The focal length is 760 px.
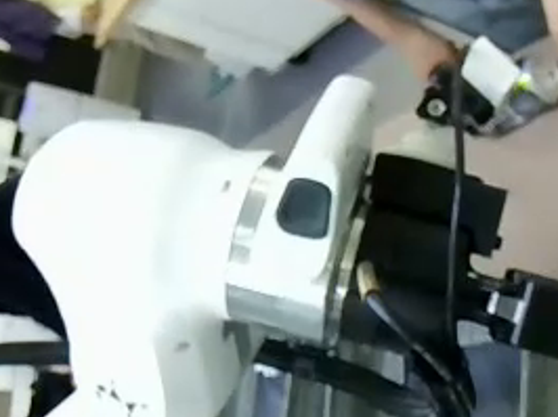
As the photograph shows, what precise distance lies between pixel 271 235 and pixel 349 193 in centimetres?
3.8

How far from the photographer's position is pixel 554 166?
70.3 cm

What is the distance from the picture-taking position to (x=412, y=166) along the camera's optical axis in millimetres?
355

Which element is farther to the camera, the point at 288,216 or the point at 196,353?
the point at 196,353

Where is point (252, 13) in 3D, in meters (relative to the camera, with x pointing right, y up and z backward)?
(-0.095, 0.733, -2.844)

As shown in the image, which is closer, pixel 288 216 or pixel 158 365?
pixel 288 216

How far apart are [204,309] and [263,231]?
51mm

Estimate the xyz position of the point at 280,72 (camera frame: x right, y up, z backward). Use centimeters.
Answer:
(0.6, 64.4, -361.3)

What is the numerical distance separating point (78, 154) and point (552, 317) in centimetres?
23.5

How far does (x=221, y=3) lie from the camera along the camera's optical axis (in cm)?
278.7

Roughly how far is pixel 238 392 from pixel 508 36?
63.5cm

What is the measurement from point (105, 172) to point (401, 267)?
14.6 centimetres

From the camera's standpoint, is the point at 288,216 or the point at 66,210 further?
the point at 66,210

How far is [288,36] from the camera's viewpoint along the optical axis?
3.010 m

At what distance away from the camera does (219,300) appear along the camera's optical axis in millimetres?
352

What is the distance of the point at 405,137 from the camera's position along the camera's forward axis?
3.097 ft

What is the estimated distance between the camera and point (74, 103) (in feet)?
17.054

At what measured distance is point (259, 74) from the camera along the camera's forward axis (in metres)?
3.818

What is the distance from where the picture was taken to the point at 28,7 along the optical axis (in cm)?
345.4

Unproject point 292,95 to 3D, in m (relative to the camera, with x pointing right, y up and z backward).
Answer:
(0.061, 0.505, -3.417)

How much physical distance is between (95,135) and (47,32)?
11.195 feet
